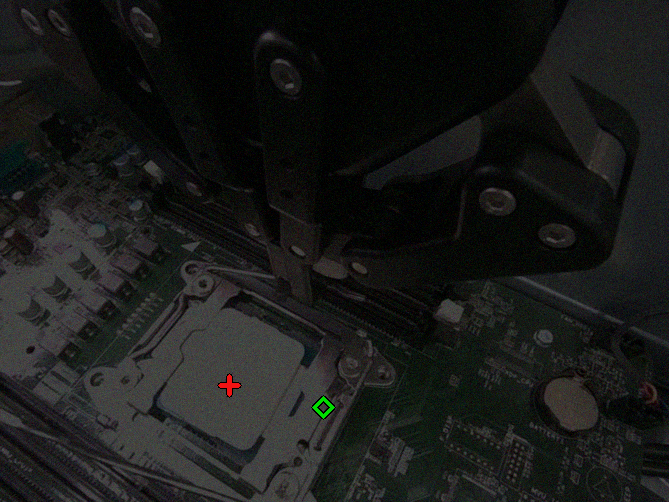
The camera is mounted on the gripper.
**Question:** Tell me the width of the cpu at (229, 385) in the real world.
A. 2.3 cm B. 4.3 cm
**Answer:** B

